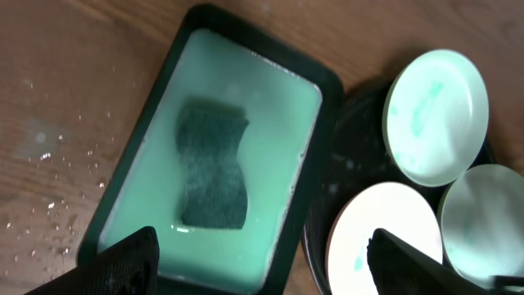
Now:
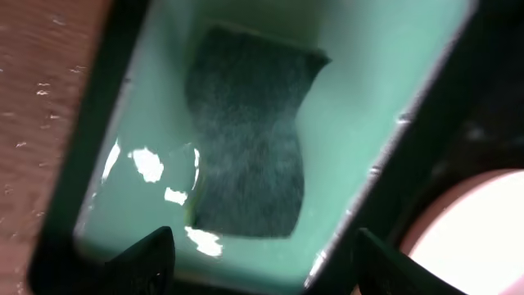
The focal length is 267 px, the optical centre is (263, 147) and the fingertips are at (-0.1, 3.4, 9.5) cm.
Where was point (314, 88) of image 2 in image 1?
[246, 139]
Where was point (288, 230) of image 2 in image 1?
[240, 224]
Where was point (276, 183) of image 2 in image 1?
[229, 191]
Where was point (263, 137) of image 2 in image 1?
[219, 163]
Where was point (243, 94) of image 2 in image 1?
[206, 141]
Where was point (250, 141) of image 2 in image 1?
[212, 165]
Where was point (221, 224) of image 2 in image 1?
[197, 219]
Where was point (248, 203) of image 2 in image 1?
[213, 204]
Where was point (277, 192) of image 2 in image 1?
[230, 197]
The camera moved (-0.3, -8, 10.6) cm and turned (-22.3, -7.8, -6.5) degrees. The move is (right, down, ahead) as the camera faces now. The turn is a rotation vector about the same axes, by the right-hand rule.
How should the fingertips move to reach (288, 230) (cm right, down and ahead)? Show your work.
In image 1: (240, 224)
Lens distortion: small
Without the rotation = (240, 224) rotated by (22.3, 7.8, 6.5) degrees = (275, 117)
Disparity in y = 117 - 230 = -113 px
Pixels from centre = 117 - 147 = -30 px
Depth = (focal length * move down - pixels from centre * move ahead) / disparity = (267 * (-8) - (-30) * 10.6) / (-113) = (-2136 - (-318)) / (-113) = -1818 / (-113) = 16.1 cm
Right of the camera = (x - centre x) * depth / focal length = (288 - 263) * 16.1 / 267 = 1.5 cm
Down from the camera = (y - centre y) * depth / focal length = (230 - 147) * 16.1 / 267 = 5.0 cm
Offset = (right, down, depth) - fingertips = (1.5, 5.0, 16.1) - (-0.1, 3.4, 9.5) = (1.6, 1.6, 6.6) cm
Between the fingers? no
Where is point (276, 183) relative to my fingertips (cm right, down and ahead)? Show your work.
In image 1: (229, 191)
Lens distortion: small
Without the rotation = (229, 191) rotated by (22.3, 7.8, 6.5) degrees = (267, 84)
Disparity in y = 84 - 183 = -99 px
Pixels from centre = 84 - 147 = -63 px
Depth = (focal length * move down - pixels from centre * move ahead) / disparity = (267 * (-8) - (-63) * 10.6) / (-99) = (-2136 - (-667.8)) / (-99) = -1468.2 / (-99) = 14.8 cm
Right of the camera = (x - centre x) * depth / focal length = (276 - 263) * 14.8 / 267 = 0.7 cm
Down from the camera = (y - centre y) * depth / focal length = (183 - 147) * 14.8 / 267 = 2.0 cm
Offset = (right, down, depth) - fingertips = (0.7, 2.0, 14.8) - (-0.1, 3.4, 9.5) = (0.8, -1.4, 5.3) cm
Between the fingers? no
